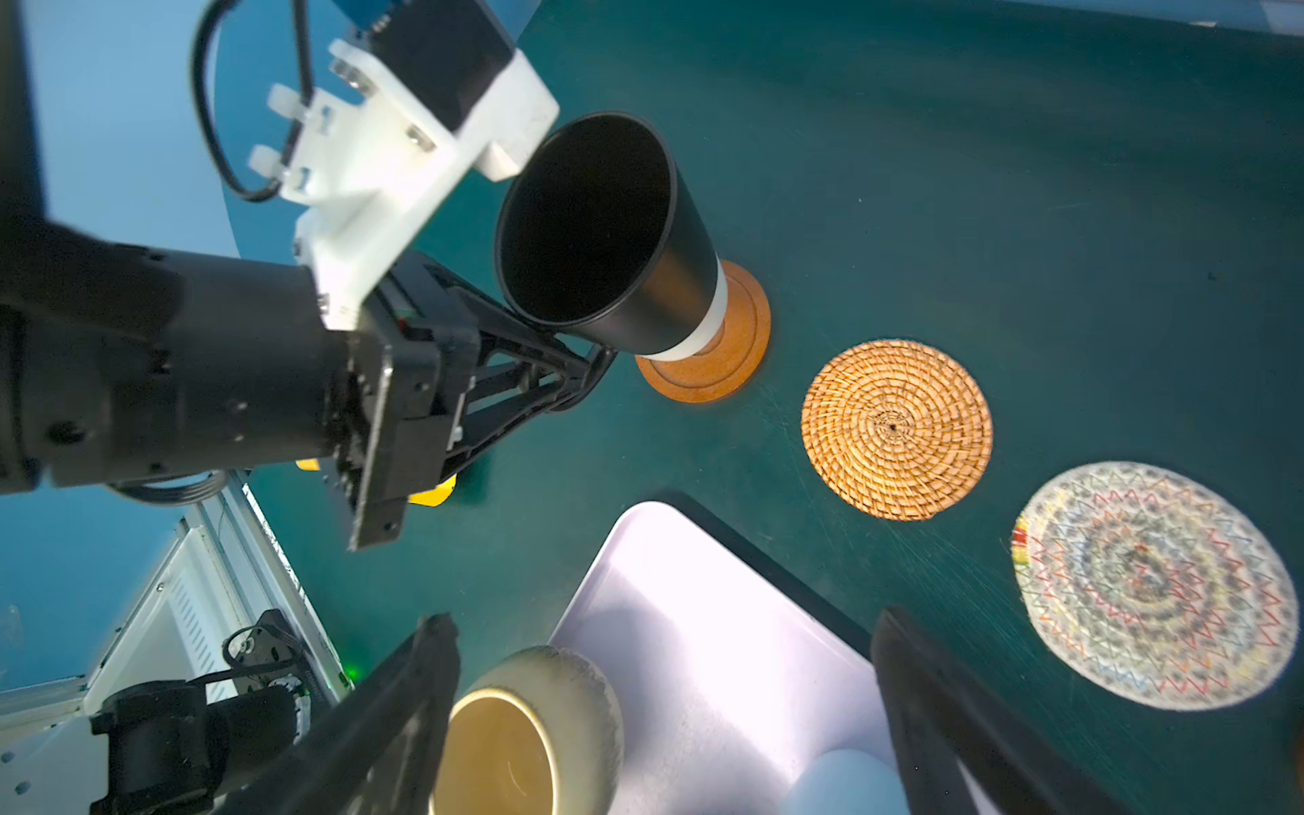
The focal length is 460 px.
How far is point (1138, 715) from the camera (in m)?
0.223
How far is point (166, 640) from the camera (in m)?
0.509
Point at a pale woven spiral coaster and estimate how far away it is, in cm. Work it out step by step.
Location: (894, 411)
Edge pixels: (837, 493), (957, 363)
Apparent size = sqrt((957 - 837)^2 + (493 - 363)^2) = 177 px
Real size: about 10.6 cm
Depth = focal length * real size / apparent size = 460 * 10.6 / 177 = 27.5 cm
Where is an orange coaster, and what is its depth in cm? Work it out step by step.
Location: (703, 377)
Edge pixels: (668, 396), (762, 289)
Apparent size = sqrt((762 - 668)^2 + (396 - 289)^2) = 142 px
Real size: about 10.2 cm
Depth = focal length * real size / apparent size = 460 * 10.2 / 142 = 33.0 cm
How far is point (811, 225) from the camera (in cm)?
34.8
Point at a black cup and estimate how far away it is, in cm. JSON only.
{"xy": [636, 295], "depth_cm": 18.3}
